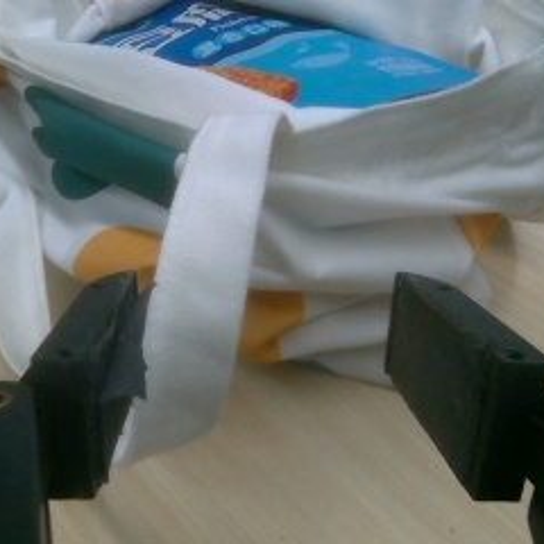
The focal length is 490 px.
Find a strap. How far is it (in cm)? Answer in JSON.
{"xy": [209, 261], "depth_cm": 10.3}
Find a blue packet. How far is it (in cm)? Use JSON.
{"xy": [350, 57], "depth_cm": 22.0}
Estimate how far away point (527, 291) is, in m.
0.25
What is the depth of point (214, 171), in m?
0.13
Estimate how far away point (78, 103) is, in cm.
19.6
